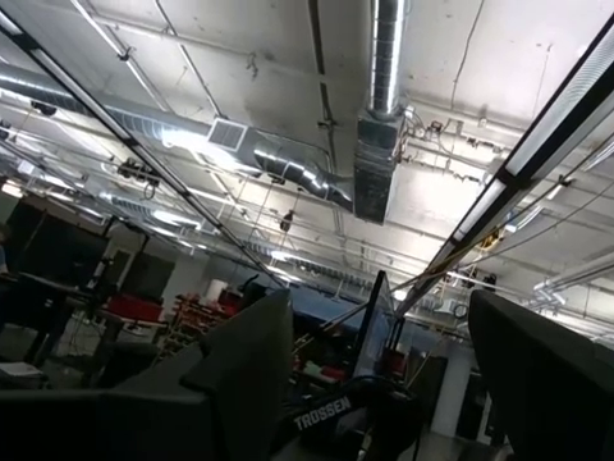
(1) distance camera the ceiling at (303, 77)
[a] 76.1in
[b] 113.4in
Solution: b
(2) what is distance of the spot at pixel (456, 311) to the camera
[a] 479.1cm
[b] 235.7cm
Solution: a
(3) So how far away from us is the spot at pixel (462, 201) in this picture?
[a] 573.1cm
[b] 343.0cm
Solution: b
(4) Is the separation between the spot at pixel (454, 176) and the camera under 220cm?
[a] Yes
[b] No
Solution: b
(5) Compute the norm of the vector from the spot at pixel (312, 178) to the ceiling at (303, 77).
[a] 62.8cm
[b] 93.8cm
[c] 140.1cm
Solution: b
